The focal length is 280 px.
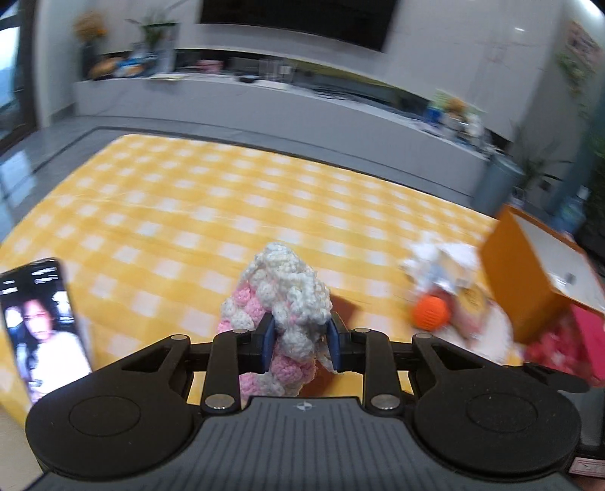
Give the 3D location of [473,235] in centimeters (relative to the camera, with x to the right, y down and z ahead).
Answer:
(35.1, -3.6, 50.9)

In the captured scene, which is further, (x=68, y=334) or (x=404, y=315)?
(x=404, y=315)

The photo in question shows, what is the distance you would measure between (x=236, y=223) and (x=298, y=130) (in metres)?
1.398

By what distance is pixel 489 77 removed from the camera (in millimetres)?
1327

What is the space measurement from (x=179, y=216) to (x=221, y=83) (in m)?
1.450

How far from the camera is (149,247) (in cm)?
31.3

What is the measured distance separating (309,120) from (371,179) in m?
1.164

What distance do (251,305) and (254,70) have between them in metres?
1.891

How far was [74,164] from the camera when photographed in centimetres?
108.7

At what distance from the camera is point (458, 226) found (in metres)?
0.518

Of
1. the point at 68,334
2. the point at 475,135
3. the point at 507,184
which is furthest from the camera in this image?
the point at 475,135

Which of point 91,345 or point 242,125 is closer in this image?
point 91,345

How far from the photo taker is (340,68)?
151.2cm

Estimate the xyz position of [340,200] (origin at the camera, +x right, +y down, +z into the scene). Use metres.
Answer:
(0.064, -0.090, 0.477)

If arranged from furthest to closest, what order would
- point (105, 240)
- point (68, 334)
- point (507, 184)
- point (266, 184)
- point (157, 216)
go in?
1. point (507, 184)
2. point (266, 184)
3. point (157, 216)
4. point (105, 240)
5. point (68, 334)

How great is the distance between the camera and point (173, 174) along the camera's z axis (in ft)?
1.430

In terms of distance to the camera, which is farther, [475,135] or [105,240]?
[475,135]

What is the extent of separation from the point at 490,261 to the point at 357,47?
1610mm

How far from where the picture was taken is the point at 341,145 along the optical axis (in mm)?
1627

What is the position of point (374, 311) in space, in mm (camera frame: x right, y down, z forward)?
(84, 69, 320)

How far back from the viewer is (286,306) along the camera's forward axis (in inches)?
5.45

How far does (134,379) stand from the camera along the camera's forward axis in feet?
0.204

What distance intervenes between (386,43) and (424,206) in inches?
54.01
